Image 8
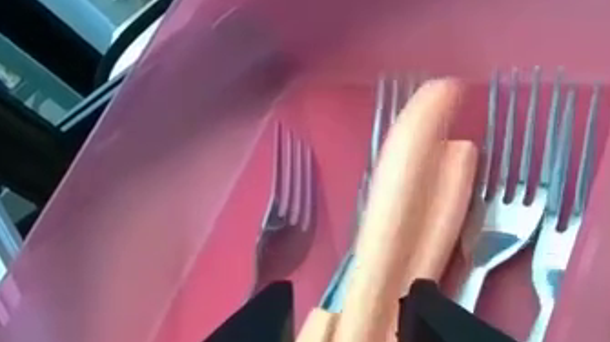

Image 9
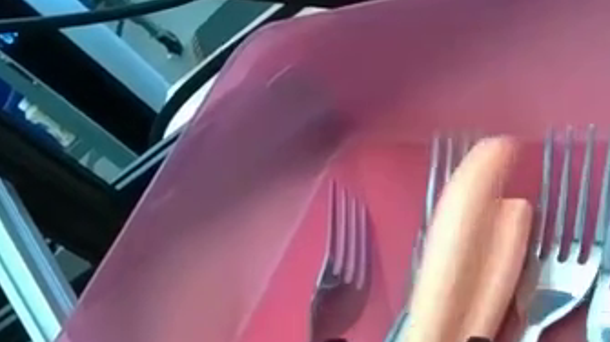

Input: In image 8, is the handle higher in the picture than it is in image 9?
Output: yes
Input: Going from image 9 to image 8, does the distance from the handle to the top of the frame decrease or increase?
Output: decrease
